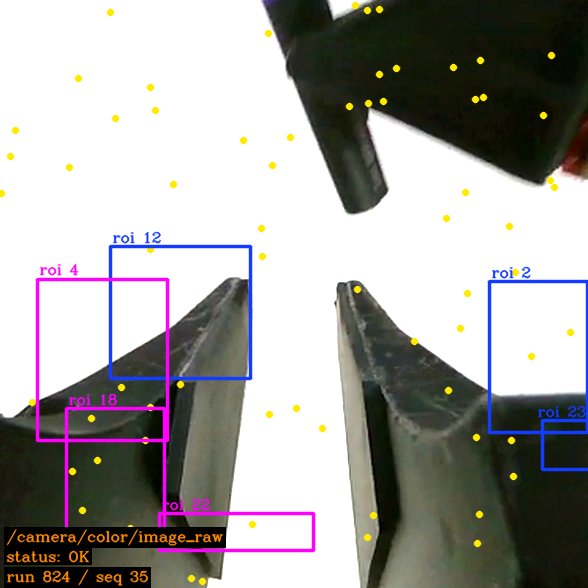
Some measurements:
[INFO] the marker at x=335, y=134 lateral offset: 1.2cm to the right
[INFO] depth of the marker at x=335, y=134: 18.9cm
